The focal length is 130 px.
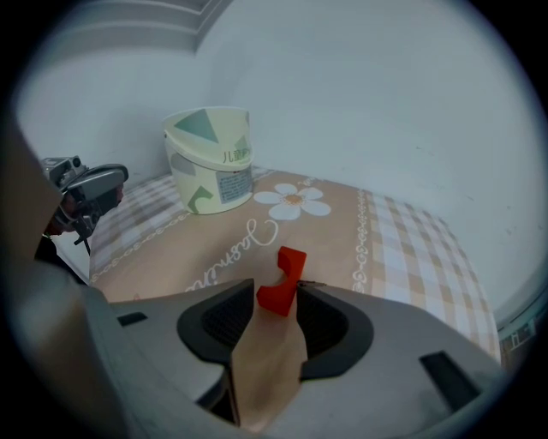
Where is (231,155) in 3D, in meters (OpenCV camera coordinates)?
(-0.076, -0.107, 0.208)

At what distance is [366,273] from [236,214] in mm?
233

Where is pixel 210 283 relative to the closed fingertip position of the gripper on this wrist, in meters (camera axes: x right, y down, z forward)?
(-0.068, 0.024, 0.024)

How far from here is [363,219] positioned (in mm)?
236

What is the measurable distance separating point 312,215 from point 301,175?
25.6 cm

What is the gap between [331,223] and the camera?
0.23 m

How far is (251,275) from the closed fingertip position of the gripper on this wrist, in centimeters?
4.5

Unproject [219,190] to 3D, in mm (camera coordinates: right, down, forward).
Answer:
(-102, -48, 225)

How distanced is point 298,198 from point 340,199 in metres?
0.11

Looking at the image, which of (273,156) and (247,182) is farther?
(273,156)

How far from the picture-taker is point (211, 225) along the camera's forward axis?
0.704ft

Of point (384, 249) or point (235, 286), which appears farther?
point (384, 249)

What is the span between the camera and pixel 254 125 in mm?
458

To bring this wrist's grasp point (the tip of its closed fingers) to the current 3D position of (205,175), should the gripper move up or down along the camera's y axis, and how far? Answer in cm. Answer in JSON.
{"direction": "up", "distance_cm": 12.4}

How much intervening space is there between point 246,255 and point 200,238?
0.277 feet

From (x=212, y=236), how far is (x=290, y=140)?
0.41 meters

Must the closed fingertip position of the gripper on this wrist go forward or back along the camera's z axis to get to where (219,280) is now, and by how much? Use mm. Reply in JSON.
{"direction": "forward", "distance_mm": 28}

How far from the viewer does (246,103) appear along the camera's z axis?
422mm

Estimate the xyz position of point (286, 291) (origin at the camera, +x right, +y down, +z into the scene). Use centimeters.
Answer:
(1.1, 7.0, 11.2)

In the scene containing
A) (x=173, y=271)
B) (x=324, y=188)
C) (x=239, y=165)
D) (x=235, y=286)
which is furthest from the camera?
(x=324, y=188)

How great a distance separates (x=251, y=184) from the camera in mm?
300

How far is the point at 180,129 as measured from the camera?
15.0 centimetres

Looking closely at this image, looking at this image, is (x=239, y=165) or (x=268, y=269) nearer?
(x=268, y=269)

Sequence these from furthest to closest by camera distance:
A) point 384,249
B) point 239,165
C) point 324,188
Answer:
1. point 324,188
2. point 239,165
3. point 384,249

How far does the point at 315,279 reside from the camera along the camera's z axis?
0.14 metres

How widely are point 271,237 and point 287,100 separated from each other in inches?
18.25

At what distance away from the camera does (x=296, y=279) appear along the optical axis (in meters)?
0.12
